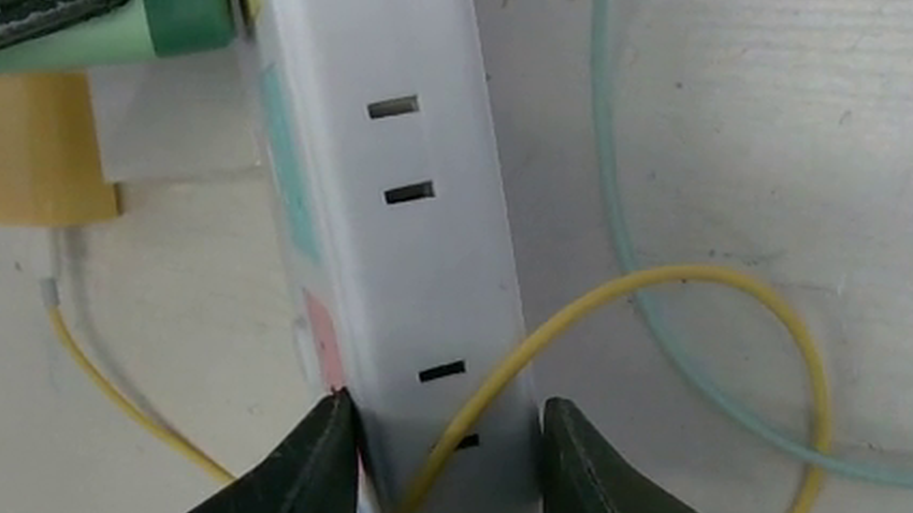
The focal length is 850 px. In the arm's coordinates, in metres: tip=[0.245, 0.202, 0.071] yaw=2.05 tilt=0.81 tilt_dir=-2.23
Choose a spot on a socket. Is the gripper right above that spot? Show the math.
Socket: at (402, 108)
Where the gripper would land: (454, 419)
Offset right in the image ≈ -0.002 m
Offset up in the image ≈ 0.052 m
Image right, in the arm's axes = (cos(yaw), sin(yaw)) = (cos(2.05), sin(2.05)) = (-0.461, 0.887)
Image up, in the arm's axes = (-sin(yaw), cos(yaw)) = (-0.887, -0.461)
Move = offset right × image right + offset up × image up = -0.002 × (-0.461, 0.887) + 0.052 × (-0.887, -0.461) = (-0.045, -0.026) m
New position = tip + move = (0.245, 0.202) + (-0.045, -0.026) = (0.200, 0.176) m
Distance to move = √((-0.045)² + (-0.026)²) = 0.052 m
Lined up (within 0.02 m)? 0.052 ≥ 0.02, so no
